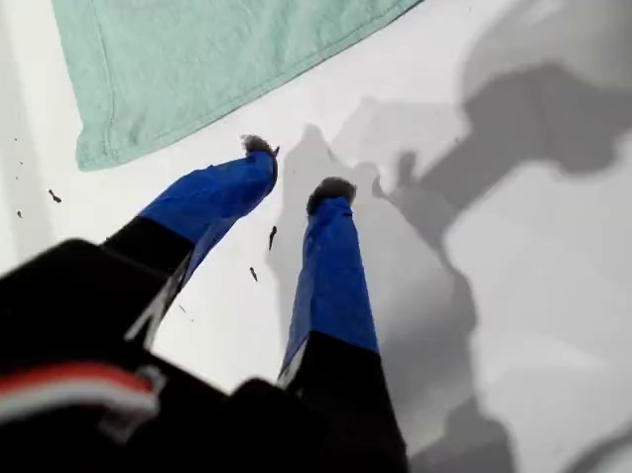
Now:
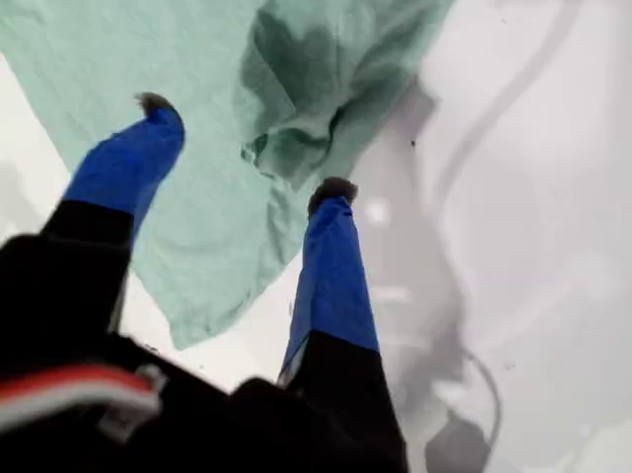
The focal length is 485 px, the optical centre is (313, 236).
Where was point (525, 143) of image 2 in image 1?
out of view
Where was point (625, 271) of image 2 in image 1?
out of view
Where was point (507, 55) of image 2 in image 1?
out of view
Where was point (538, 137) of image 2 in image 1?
out of view
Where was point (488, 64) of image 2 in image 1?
out of view
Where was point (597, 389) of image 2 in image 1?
out of view
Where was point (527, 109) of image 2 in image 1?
out of view
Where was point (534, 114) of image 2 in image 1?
out of view
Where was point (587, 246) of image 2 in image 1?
out of view
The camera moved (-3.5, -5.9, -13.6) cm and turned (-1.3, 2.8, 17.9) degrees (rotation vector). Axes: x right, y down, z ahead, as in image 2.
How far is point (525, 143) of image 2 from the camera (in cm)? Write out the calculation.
Match in image 1: out of view, so can't triangulate
Estimated depth ≈ 19.9 cm
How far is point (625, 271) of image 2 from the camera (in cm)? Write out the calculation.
Match in image 1: out of view, so can't triangulate
Estimated depth ≈ 20.4 cm
